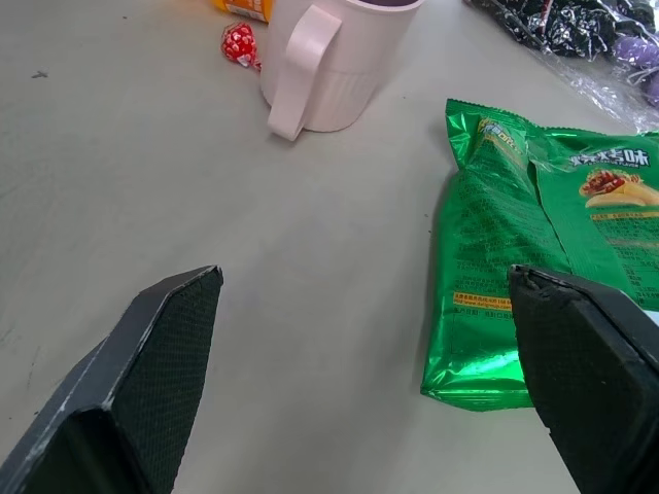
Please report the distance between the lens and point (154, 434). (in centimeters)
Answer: 6.5 cm
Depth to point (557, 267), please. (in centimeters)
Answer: 21.2 cm
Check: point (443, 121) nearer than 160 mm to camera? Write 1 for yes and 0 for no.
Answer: 0
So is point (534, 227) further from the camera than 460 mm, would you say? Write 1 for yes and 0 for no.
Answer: 0
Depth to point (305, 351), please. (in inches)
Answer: 7.3 in
